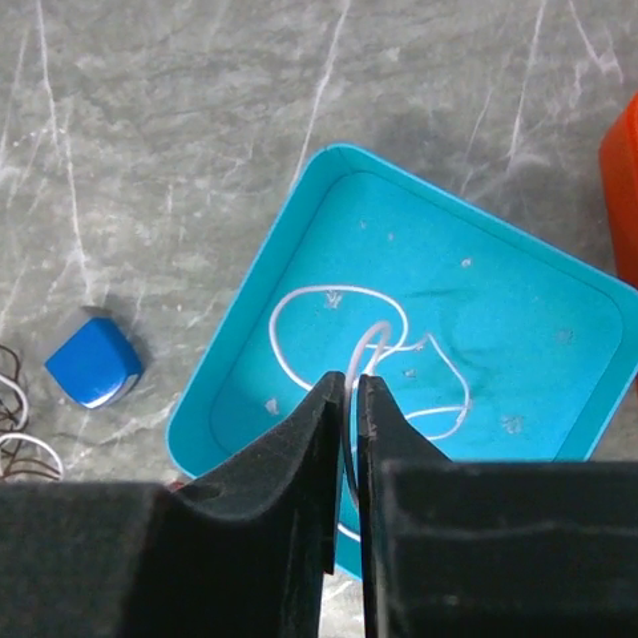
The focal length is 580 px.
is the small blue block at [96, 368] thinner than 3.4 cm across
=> nope
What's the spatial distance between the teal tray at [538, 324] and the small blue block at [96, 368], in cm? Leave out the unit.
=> 25.4
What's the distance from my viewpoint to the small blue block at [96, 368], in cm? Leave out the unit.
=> 33.4
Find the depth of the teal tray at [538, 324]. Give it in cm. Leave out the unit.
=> 31.7
